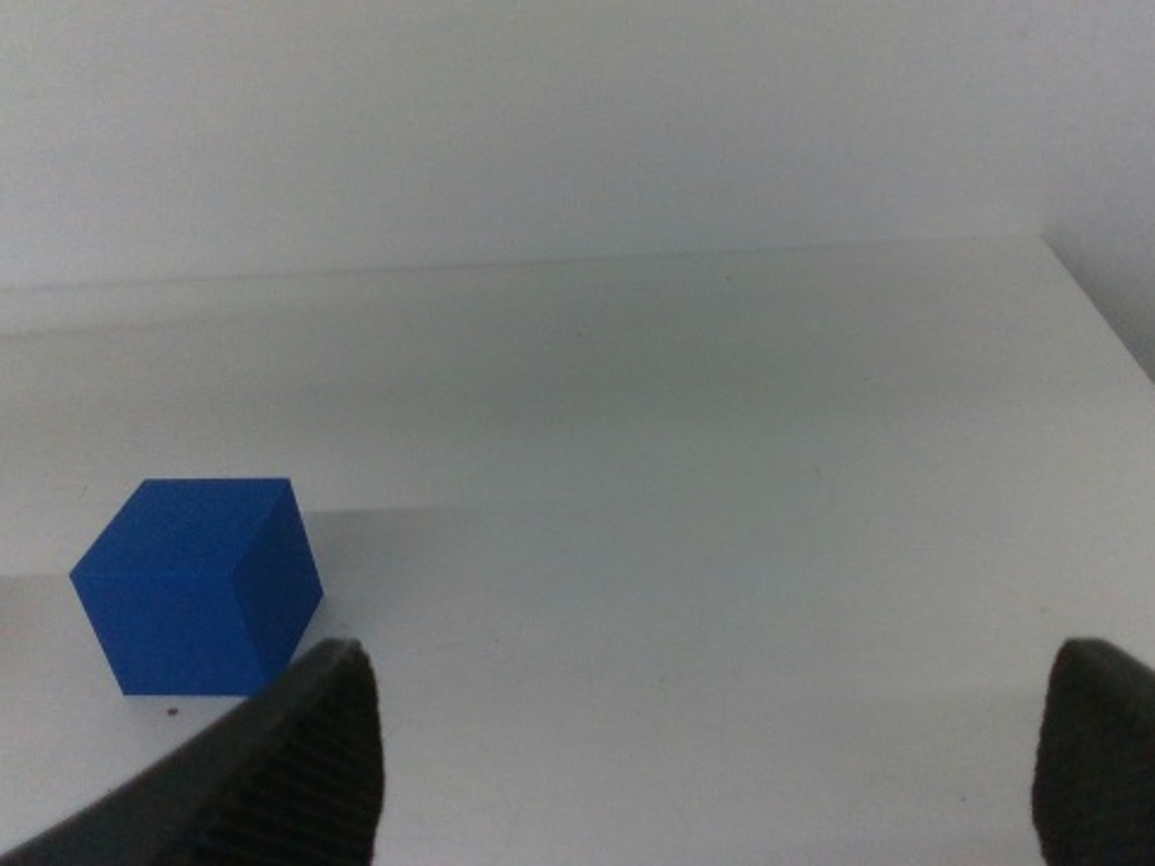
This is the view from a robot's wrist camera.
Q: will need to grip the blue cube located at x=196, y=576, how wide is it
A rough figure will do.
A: 8 centimetres
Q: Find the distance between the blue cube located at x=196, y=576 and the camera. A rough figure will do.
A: 31 centimetres
